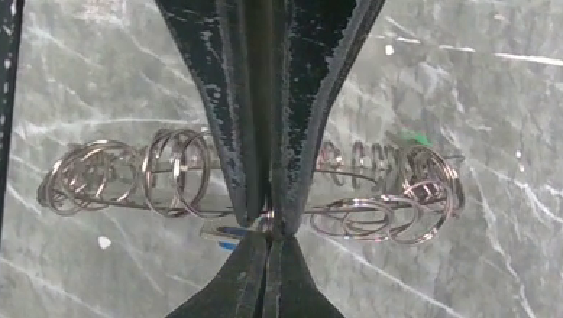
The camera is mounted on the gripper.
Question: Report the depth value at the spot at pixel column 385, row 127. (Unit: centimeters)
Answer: About 45.1 centimeters

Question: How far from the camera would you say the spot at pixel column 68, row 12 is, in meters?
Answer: About 0.436 meters

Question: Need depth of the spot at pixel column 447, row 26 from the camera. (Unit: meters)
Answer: About 0.445 meters

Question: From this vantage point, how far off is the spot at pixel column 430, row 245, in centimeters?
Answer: About 46.0 centimeters

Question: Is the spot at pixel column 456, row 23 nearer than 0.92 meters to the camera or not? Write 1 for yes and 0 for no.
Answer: 1

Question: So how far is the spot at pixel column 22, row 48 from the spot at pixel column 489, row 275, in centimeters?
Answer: About 37.3 centimeters

